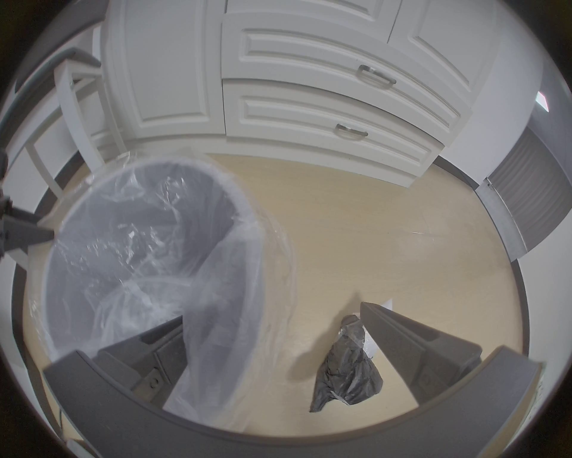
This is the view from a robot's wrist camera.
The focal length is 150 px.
Question: Depth of the spot at pixel x=292, y=193 from the viewer?
Answer: 45.7 cm or so.

Question: What distance separates the spot at pixel x=412, y=278 from the camera?
Answer: 36.0 cm.

Question: How far from the spot at pixel x=412, y=278 is the spot at pixel x=280, y=101?
Answer: That's roughly 63.0 cm.

Question: How far is the spot at pixel x=377, y=166 from where the picture was taken?
Answer: I'd estimate 53.3 cm.

